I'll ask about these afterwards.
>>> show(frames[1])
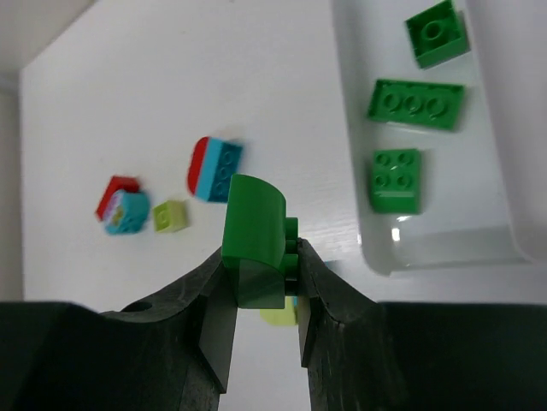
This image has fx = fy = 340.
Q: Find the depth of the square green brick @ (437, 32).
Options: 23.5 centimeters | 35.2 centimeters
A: 23.5 centimeters
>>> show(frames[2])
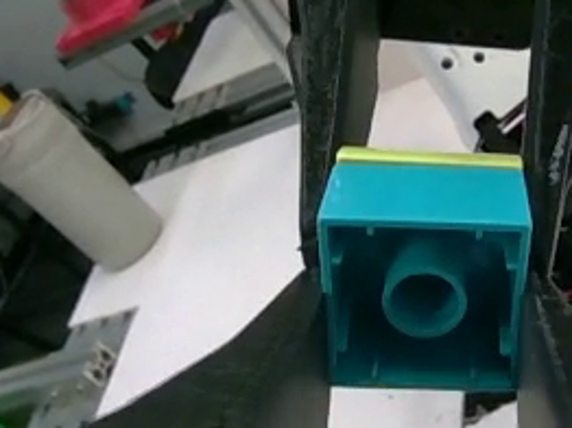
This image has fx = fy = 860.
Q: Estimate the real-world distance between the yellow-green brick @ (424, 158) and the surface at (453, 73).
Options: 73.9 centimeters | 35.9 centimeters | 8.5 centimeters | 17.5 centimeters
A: 35.9 centimeters
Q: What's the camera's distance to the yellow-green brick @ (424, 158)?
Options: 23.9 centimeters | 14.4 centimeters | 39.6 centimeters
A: 14.4 centimeters
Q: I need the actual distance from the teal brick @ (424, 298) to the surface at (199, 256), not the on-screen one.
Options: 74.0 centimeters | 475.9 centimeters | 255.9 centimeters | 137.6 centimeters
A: 74.0 centimeters
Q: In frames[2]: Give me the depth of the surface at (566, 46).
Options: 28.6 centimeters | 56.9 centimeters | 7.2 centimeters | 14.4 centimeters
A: 14.4 centimeters
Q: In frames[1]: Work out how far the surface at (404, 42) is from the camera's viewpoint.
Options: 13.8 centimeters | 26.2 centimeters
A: 26.2 centimeters
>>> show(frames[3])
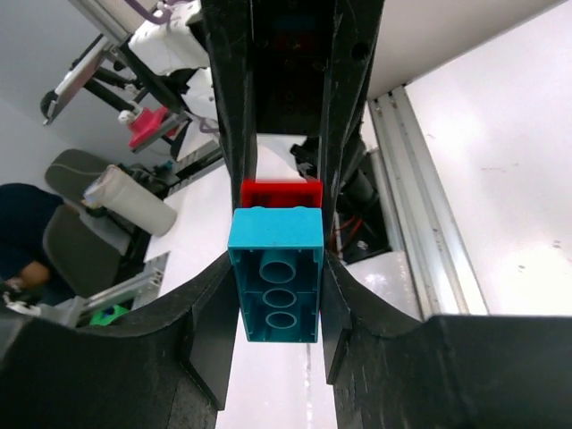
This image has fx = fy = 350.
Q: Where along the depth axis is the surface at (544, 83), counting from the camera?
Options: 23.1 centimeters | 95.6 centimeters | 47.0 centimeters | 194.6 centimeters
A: 47.0 centimeters
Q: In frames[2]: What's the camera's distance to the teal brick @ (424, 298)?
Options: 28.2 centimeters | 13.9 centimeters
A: 13.9 centimeters
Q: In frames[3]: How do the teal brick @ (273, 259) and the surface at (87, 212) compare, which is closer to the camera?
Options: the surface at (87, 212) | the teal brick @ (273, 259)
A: the teal brick @ (273, 259)
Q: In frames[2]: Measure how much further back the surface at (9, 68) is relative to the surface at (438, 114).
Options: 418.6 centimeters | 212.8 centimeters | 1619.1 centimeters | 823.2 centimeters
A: 212.8 centimeters
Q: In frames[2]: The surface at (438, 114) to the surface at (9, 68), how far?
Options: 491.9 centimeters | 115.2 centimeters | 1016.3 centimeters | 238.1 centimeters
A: 238.1 centimeters
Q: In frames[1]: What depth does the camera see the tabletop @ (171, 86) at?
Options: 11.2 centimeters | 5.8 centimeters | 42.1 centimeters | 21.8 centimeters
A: 42.1 centimeters
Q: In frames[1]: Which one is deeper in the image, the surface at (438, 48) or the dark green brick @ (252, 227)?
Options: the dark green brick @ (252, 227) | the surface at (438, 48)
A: the surface at (438, 48)
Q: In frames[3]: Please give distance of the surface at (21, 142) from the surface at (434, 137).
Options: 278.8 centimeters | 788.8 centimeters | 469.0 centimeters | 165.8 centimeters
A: 278.8 centimeters
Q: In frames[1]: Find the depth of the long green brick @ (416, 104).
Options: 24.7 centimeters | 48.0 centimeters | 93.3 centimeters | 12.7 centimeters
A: 24.7 centimeters
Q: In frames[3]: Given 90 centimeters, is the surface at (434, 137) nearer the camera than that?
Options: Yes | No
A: Yes
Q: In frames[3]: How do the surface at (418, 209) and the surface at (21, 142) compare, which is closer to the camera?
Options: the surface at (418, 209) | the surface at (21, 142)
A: the surface at (418, 209)
